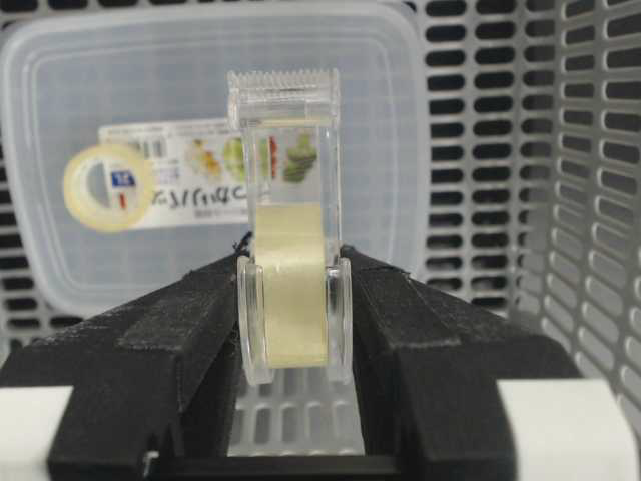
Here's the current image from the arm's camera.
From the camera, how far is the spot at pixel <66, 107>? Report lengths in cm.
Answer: 31 centimetres
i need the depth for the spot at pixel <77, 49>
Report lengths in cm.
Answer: 31 centimetres
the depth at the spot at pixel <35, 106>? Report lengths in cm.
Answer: 31 centimetres
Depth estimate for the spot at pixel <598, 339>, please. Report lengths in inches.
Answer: 14 inches
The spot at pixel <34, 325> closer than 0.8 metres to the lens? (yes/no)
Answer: yes
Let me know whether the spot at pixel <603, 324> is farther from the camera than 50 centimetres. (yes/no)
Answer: no
